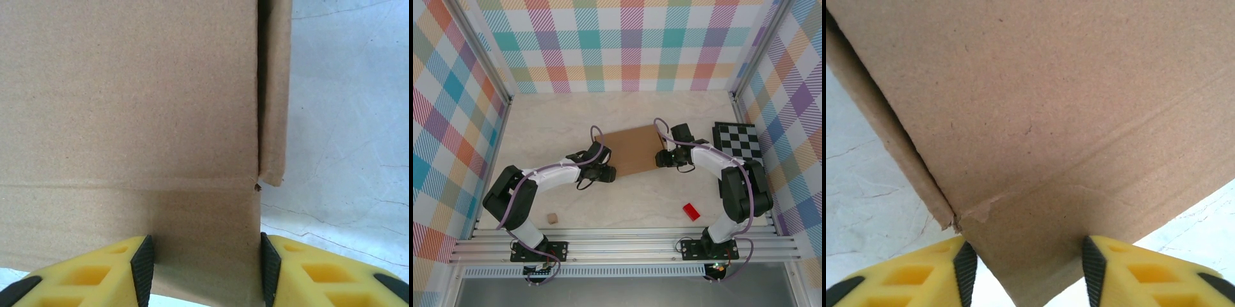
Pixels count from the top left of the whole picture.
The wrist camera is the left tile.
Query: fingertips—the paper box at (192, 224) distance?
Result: 10 mm.
